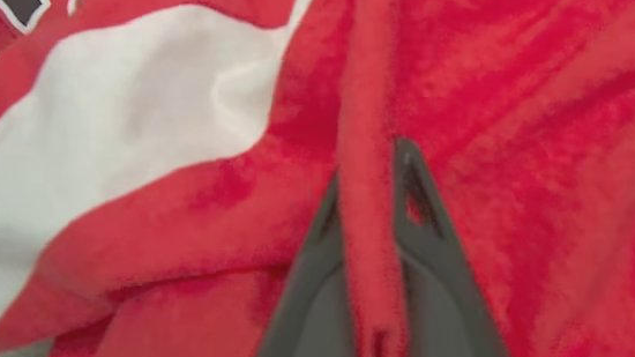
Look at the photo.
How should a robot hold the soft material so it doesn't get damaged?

Grip a fold gently, without yanking.

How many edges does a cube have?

Twelve edges.

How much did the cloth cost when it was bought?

Can't tell from the photo.

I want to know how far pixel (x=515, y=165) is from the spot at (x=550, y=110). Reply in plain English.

Pixel (x=515, y=165) and the spot at (x=550, y=110) are 0.013 m apart.

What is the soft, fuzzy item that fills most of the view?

It is a piece of plush fabric, such as a blanket or a garment.

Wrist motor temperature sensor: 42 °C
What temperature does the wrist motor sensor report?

The wrist motor sensor reports 42 °C.

